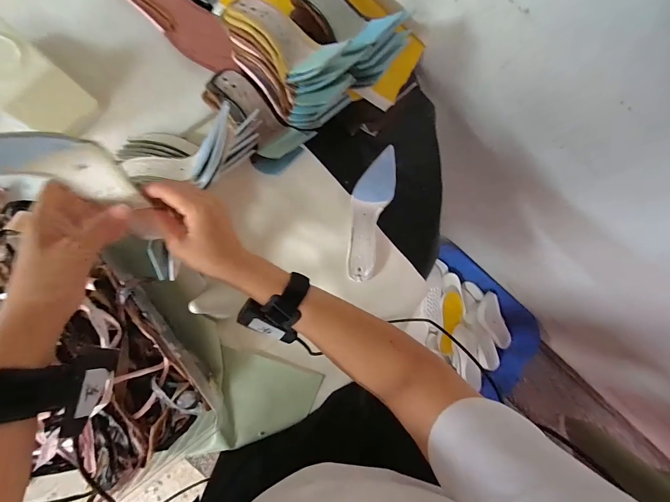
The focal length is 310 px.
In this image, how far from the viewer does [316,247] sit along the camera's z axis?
1.864 feet

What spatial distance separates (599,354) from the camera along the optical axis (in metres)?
1.01

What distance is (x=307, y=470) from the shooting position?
0.991 feet

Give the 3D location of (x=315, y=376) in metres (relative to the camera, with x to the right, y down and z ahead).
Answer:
(-0.035, 0.222, 0.545)

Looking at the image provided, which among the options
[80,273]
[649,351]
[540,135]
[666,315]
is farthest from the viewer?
[649,351]

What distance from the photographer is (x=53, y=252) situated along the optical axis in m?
0.26

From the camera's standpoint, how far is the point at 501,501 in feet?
0.60

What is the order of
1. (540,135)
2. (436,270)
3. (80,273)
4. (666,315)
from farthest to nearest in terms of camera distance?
(436,270)
(666,315)
(540,135)
(80,273)

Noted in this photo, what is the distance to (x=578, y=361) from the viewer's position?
1.17m

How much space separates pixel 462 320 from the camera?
3.912 ft

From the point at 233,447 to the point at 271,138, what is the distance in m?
0.54

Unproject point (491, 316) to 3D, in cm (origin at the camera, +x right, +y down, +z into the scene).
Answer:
(60.4, 25.2, 119.5)

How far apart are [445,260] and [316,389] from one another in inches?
32.41

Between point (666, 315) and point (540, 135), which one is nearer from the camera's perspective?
point (540, 135)

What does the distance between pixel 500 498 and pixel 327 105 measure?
47.2 cm

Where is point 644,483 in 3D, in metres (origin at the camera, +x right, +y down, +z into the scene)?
(0.869, 0.654, 0.868)

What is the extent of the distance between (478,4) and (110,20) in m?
0.62

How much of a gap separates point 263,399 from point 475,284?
938 millimetres

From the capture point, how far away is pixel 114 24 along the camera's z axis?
539 mm

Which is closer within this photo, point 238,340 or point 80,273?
point 80,273

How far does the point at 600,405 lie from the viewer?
130.0 cm

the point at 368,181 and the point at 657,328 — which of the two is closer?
the point at 368,181

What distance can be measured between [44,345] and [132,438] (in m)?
0.26
